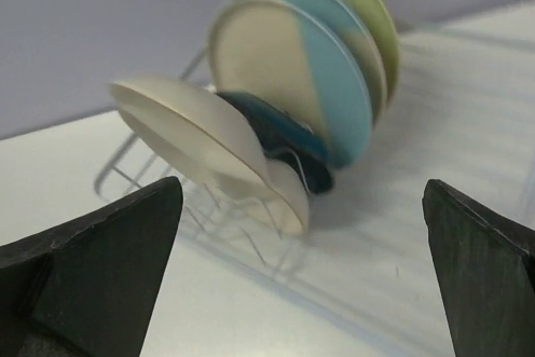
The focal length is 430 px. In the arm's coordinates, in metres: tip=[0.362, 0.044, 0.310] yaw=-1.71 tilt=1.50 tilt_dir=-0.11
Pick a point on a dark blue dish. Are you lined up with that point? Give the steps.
Dark blue dish: pixel (275, 131)
Spot straight below the gripper: (408, 342)
Error right in the picture ≈ -0.094 m
Error up in the picture ≈ 0.175 m
Picture right, in the arm's axes = (cos(yaw), sin(yaw)) = (cos(-1.71), sin(-1.71)) = (-0.139, -0.990)
Picture up, in the arm's axes = (-sin(yaw), cos(yaw)) = (0.990, -0.139)
Move = error right × picture right + error up × picture up = -0.094 × (-0.139, -0.990) + 0.175 × (0.990, -0.139) = (0.186, 0.069) m
Goal = tip + move = (0.362, 0.044) + (0.186, 0.069) = (0.548, 0.113) m
Distance to move = √(0.186² + 0.069²) = 0.198 m
Lined up (within 0.02 m)? 0.198 ≥ 0.02, so no
